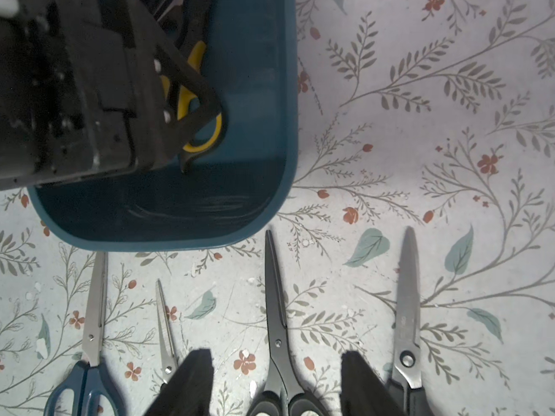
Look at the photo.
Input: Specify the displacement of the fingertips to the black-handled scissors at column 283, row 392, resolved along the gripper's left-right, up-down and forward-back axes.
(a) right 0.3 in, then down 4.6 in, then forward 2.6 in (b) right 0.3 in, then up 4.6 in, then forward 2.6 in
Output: (a)
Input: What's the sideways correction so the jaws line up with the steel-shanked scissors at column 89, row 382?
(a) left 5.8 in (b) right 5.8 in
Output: (a)
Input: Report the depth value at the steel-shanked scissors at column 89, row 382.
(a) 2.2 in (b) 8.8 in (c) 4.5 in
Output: (b)
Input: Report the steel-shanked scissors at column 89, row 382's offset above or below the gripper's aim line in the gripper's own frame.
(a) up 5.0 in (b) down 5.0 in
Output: (b)
